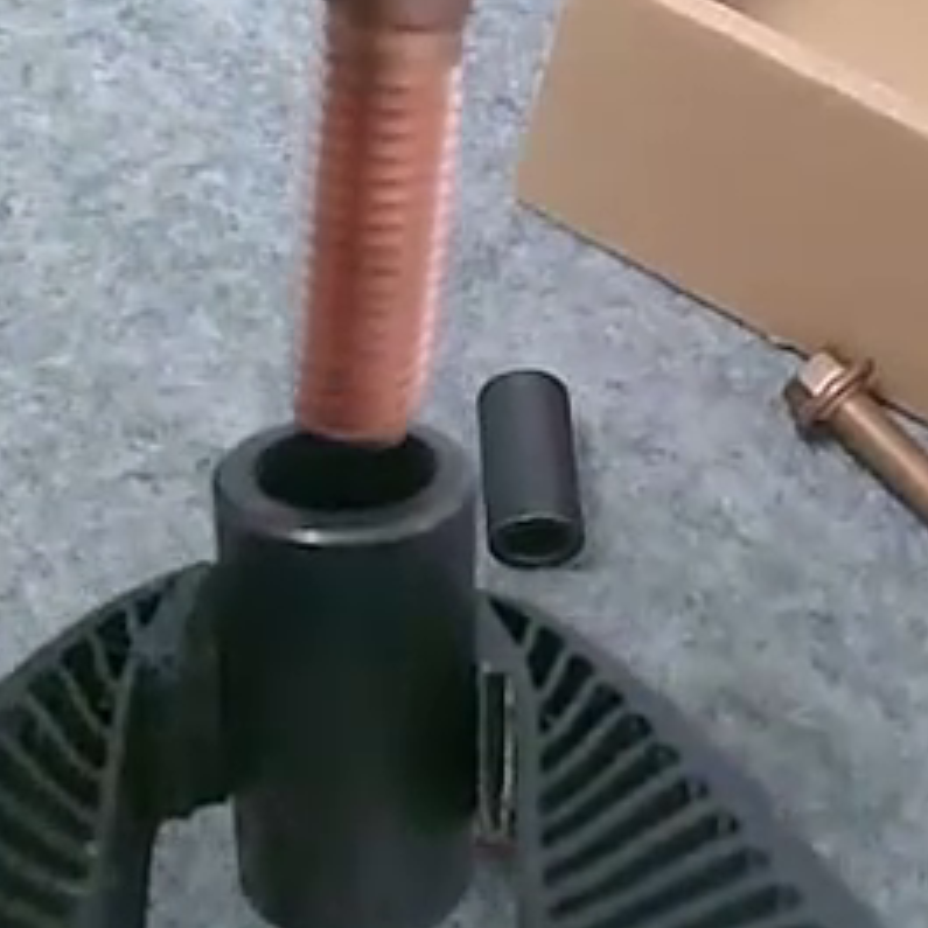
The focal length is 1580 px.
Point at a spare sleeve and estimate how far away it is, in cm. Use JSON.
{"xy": [537, 467], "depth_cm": 28.6}
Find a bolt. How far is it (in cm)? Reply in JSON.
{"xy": [379, 197], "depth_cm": 10.8}
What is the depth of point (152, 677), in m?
0.111
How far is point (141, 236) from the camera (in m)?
0.327
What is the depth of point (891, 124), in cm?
28.8
